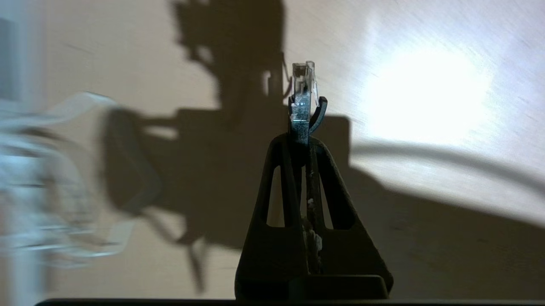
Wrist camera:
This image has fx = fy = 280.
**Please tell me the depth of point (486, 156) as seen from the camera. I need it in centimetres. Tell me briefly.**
17.9 centimetres, roughly.

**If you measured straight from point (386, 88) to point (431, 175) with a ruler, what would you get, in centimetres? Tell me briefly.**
About 6.9 centimetres.

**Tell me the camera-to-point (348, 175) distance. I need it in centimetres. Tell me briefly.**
Looks like 20.2 centimetres.

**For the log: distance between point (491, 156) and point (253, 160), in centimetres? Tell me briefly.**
Roughly 15.9 centimetres in a straight line.

